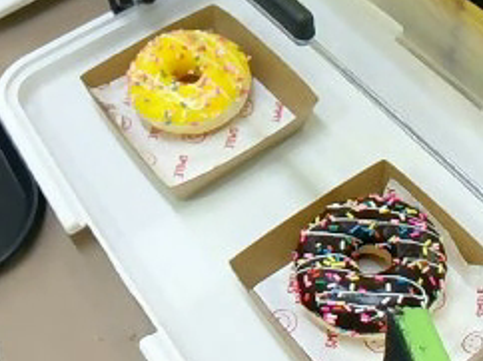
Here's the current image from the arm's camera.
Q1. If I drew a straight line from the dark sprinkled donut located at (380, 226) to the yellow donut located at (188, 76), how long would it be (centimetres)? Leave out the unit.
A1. 20.1

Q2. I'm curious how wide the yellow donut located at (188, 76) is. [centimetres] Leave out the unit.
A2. 9.5

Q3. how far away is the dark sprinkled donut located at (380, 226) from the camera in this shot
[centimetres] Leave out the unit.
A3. 45.8

